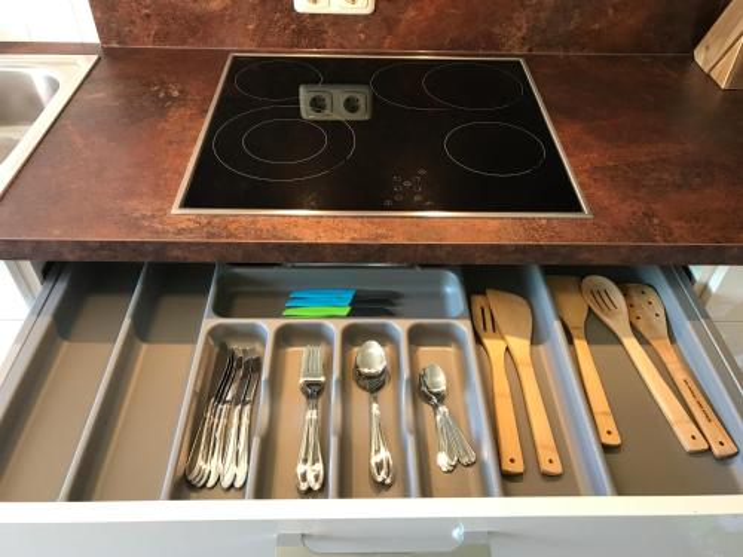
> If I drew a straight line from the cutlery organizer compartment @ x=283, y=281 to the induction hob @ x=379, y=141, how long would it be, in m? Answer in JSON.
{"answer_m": 0.256}
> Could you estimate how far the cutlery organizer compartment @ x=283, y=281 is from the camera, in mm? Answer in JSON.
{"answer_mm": 1235}
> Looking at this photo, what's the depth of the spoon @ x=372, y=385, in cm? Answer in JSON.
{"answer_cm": 112.4}
